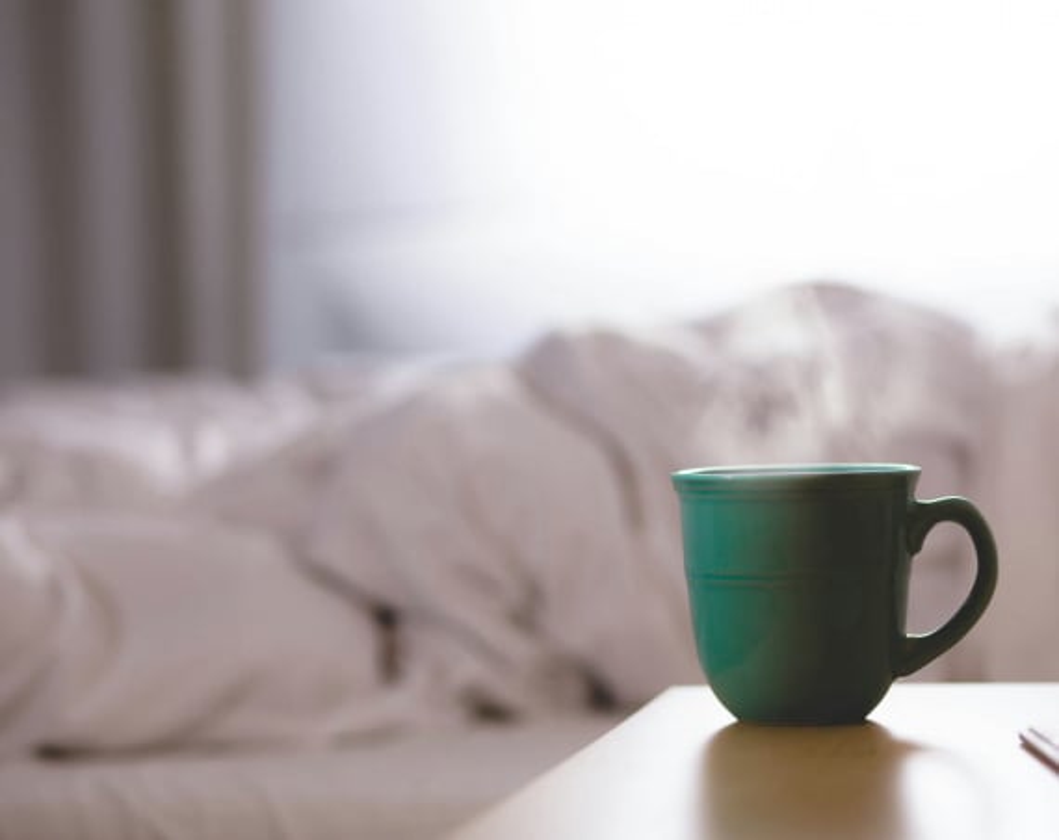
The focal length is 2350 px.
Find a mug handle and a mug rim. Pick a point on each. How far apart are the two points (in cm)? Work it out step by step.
Mug handle: pixel (980, 588), depth ~ 90.1 cm
Mug rim: pixel (790, 474), depth ~ 86.8 cm
Difference in the image plane ~ 8.8 cm
Depth difference = 90.1 - 86.8 = 3.3 cm
Distance = sqrt(difference in the image plane**2 + depth difference**2) = sqrt(8.8**2 + 3.3**2) = 9.4 cm
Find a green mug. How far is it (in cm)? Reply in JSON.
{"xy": [814, 584], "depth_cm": 87.4}
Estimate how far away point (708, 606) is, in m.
0.901
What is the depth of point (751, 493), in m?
0.870
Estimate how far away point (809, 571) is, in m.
0.872
